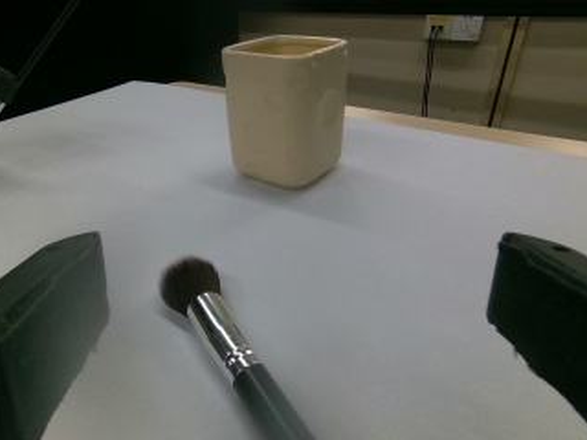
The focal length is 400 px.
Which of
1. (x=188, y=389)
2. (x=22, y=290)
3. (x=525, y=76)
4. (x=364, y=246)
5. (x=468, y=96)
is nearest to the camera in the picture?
(x=22, y=290)

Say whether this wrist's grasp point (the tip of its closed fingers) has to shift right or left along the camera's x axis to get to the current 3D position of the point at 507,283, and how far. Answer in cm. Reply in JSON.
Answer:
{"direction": "right", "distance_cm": 4.7}

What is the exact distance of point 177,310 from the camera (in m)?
0.213

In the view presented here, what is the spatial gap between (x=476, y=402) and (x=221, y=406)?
111mm

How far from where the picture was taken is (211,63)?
1284mm

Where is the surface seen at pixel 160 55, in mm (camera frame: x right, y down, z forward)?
(-379, -468, 1101)

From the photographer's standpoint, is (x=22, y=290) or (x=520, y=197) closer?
(x=22, y=290)

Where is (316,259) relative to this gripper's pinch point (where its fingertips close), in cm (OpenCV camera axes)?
(1.5, 1.9, 14.8)

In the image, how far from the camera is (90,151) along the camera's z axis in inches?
16.63

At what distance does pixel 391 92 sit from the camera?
1532 mm

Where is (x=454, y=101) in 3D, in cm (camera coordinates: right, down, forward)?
(56.1, -41.7, 144.8)

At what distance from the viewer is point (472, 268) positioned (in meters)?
0.253

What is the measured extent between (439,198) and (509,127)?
4.188 feet

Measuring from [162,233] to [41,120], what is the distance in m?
0.376

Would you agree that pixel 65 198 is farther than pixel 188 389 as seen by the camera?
Yes

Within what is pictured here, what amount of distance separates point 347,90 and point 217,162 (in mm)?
1335

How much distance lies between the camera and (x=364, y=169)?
37.1 cm

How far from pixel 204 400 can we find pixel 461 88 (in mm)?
1482

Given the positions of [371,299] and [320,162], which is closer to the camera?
[371,299]

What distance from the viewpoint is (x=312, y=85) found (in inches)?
11.48

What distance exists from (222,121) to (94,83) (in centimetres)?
65.9

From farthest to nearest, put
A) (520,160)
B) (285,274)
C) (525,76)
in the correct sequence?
1. (525,76)
2. (520,160)
3. (285,274)

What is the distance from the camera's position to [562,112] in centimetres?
130.8

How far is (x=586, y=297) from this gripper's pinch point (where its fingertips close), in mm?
65

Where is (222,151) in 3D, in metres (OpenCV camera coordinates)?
(-0.075, -0.072, 0.413)

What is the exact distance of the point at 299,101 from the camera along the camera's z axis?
0.959ft

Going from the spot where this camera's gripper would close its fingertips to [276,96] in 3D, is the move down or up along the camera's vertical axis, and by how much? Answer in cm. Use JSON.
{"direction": "up", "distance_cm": 9.7}
